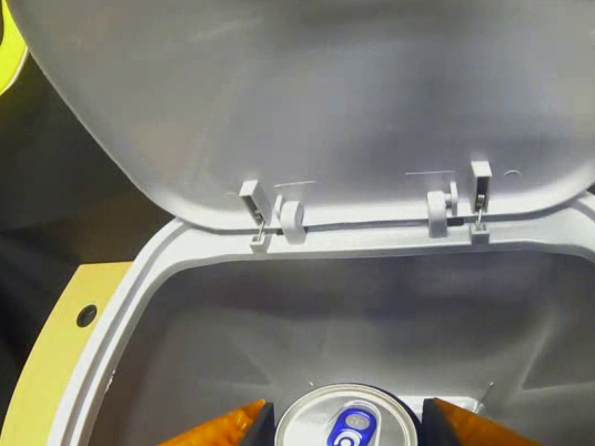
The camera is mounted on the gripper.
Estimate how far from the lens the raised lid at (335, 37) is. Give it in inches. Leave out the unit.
3.2
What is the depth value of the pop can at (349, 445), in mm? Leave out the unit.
110
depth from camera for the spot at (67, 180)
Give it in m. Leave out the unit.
0.457
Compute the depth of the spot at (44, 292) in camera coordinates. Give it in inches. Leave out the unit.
28.1
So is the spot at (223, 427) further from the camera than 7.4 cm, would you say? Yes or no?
yes
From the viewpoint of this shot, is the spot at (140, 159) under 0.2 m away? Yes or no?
yes
